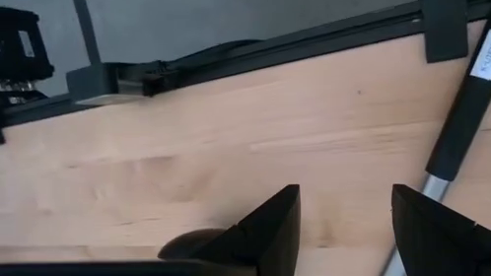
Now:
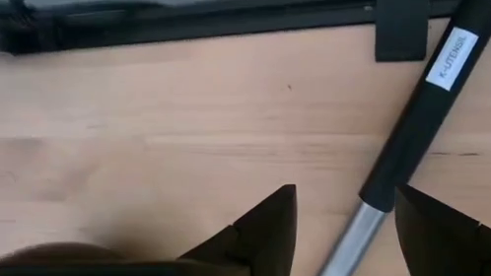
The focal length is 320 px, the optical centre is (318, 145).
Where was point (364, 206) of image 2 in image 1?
[431, 178]
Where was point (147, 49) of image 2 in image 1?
[243, 78]
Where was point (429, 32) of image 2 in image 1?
[469, 33]
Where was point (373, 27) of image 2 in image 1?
[422, 35]
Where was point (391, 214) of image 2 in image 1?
[454, 182]
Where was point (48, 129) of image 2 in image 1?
[175, 148]
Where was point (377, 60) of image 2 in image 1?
[428, 62]
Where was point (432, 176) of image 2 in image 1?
[483, 149]
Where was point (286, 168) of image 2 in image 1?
[365, 155]
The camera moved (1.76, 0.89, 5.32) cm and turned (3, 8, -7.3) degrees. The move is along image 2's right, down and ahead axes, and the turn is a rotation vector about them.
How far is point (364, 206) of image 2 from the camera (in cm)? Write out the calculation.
Match in image 1: (431, 178)
Lens distortion: small
Corrected for the turn = (431, 178) rotated by (-3, -8, 7.3) degrees = (378, 204)
Parallax in x = 378 - 364 = 14 px
Pixels from centre = 378 - 318 = 60 px
Depth = (focal length * move right - pixels from centre * move ahead) / parallax = (320 * 1.76 - 60 * 5.32) / 14 = (563.2 - 319.2) / 14 = 244 / 14 = 17.4 cm
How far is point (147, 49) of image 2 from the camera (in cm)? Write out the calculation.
Match in image 1: (243, 78)
Lens distortion: small
Corrected for the turn = (243, 78) rotated by (-3, -8, 7.3) degrees = (204, 81)
Parallax in x = 204 - 147 = 57 px
Pixels from centre = 204 - 318 = -114 px
Depth = (focal length * move right - pixels from centre * move ahead) / parallax = (320 * 1.76 - (-114) * 5.32) / 57 = (563.2 - (-606.48)) / 57 = 1169.68 / 57 = 20.5 cm
